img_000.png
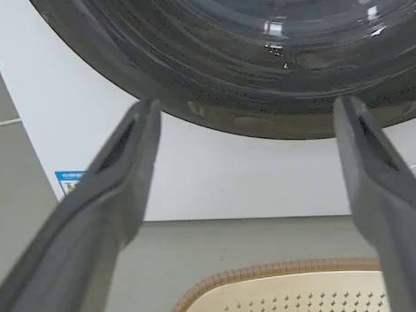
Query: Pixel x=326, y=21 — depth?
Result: Roughly 41.1 cm
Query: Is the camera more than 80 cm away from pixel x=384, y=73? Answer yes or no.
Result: No
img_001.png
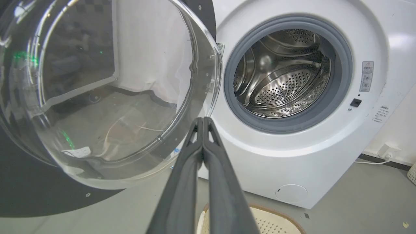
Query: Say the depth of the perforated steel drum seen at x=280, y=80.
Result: Roughly 78.3 cm
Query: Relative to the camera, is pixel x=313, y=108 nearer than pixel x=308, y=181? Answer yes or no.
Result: Yes
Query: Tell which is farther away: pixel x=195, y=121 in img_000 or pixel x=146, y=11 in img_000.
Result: Pixel x=195, y=121 in img_000
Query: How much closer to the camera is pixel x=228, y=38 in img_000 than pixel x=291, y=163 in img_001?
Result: 12.2 cm
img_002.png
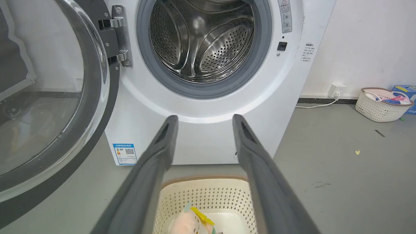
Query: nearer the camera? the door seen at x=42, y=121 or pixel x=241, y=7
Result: The door seen at x=42, y=121
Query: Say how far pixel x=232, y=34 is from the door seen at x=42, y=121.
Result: Roughly 72.1 cm
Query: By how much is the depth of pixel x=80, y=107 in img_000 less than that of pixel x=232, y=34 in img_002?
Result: 25.5 cm
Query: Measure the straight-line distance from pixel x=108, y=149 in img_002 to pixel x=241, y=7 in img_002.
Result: Roughly 81.9 cm
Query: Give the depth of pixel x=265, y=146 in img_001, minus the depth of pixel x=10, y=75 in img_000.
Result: 7.5 cm
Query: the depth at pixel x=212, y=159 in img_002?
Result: Roughly 64.0 cm
